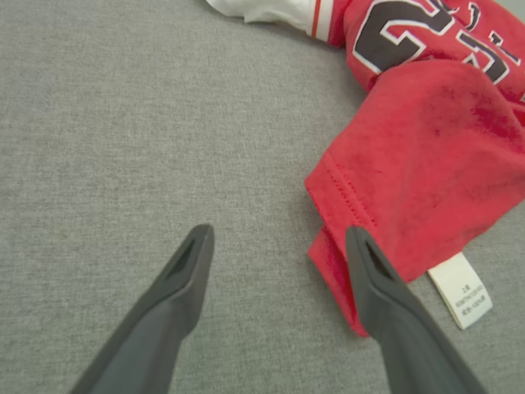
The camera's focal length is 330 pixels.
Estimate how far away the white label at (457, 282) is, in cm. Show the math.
Real size: about 3.1 cm
Opposite edges: (445, 260), (478, 319)
Apparent size = sqrt((478 - 445)^2 + (319 - 260)^2) = 68 px
Depth = focal length * real size / apparent size = 330 * 3.1 / 68 = 15.0 cm
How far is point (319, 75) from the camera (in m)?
0.241
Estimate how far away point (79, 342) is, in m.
0.114
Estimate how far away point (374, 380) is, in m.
0.130
